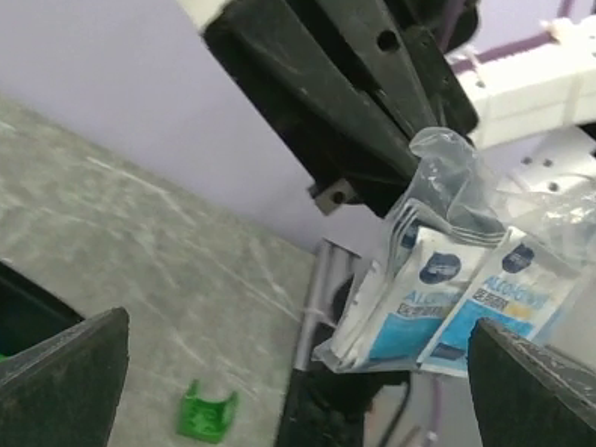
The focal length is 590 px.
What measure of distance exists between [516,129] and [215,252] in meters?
0.40

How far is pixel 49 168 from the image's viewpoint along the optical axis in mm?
674

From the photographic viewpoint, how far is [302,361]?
60.2cm

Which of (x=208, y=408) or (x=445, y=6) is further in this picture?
(x=208, y=408)

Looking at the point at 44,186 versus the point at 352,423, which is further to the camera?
the point at 44,186

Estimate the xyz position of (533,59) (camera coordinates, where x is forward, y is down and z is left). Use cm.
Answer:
(37.6, -10.4, -15.0)

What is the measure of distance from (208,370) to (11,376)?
17.84 inches

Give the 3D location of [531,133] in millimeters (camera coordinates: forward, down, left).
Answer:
(389, -59, -155)

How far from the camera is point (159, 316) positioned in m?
0.56

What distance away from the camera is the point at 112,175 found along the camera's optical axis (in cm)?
72.0

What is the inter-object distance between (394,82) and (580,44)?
0.25 metres

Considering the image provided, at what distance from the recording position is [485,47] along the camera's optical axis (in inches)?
27.21

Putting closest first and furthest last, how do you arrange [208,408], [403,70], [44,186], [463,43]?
1. [403,70]
2. [463,43]
3. [208,408]
4. [44,186]

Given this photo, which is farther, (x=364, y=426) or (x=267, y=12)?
(x=364, y=426)

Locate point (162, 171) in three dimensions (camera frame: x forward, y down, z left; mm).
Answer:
(801, -69, 181)

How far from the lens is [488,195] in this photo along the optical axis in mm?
151

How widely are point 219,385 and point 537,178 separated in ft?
1.06

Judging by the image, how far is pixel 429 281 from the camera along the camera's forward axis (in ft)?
0.50

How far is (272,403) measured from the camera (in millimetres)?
540

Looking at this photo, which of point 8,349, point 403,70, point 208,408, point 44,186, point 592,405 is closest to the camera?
point 592,405

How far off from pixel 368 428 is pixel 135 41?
0.52 metres

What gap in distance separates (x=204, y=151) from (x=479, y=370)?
0.68m

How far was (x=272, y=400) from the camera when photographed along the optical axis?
0.54 meters
